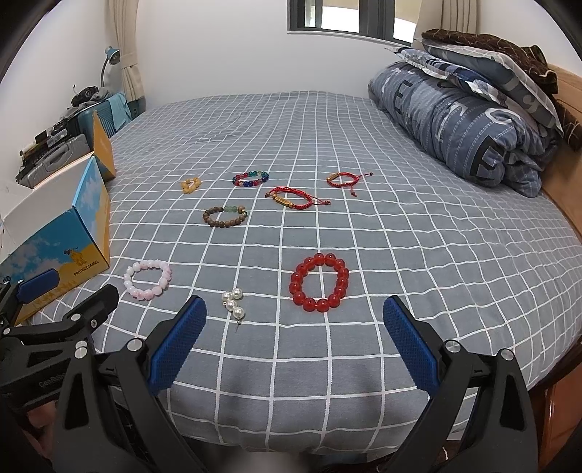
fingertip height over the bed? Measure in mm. about 88 mm
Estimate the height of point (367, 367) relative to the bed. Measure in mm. about 0 mm
